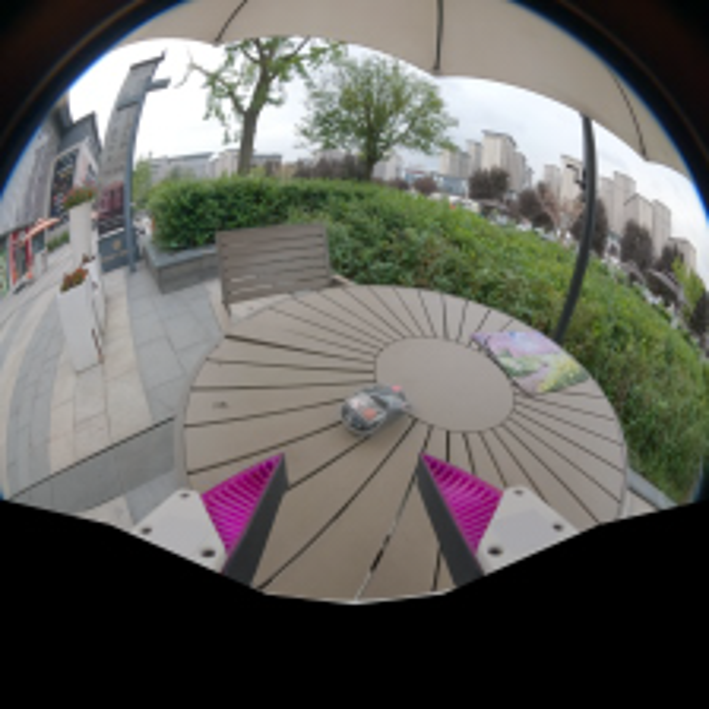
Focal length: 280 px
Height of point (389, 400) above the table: 0.9 in
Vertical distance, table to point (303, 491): 0.0 in
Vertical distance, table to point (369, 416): 0.8 in
